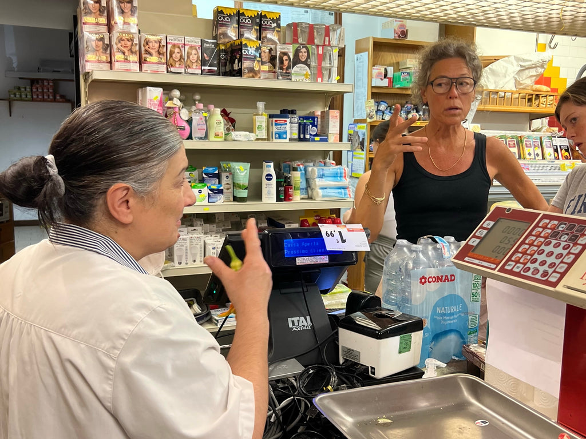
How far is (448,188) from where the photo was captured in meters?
2.03

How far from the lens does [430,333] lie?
1470 mm

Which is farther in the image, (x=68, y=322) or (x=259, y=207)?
(x=259, y=207)

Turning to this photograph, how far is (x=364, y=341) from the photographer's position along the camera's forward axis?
1306mm

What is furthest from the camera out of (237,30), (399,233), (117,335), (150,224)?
(237,30)

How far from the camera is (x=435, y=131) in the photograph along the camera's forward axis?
2.11m

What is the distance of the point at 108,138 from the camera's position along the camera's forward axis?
0.99 meters

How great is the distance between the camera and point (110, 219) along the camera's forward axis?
1.02 meters

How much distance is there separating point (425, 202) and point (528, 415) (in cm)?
113

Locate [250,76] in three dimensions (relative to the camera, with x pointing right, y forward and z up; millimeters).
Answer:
(-282, 3383, 960)

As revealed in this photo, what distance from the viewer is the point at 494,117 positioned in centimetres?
554

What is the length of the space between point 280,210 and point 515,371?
2.86m

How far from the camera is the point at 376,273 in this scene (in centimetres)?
370

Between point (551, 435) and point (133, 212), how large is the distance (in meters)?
0.92

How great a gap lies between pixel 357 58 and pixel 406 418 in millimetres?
5106

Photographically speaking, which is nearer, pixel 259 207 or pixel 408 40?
pixel 259 207

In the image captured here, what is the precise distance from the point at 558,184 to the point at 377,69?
218 centimetres

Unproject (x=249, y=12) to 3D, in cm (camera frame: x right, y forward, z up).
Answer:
(-29, 339, 139)

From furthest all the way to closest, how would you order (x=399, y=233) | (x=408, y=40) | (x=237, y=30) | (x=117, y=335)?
(x=408, y=40), (x=237, y=30), (x=399, y=233), (x=117, y=335)

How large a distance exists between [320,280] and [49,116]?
1082 cm

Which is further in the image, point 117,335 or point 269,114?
point 269,114

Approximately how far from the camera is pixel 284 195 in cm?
363

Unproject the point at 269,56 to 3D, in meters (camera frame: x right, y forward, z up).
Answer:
(-0.16, 3.48, 1.12)
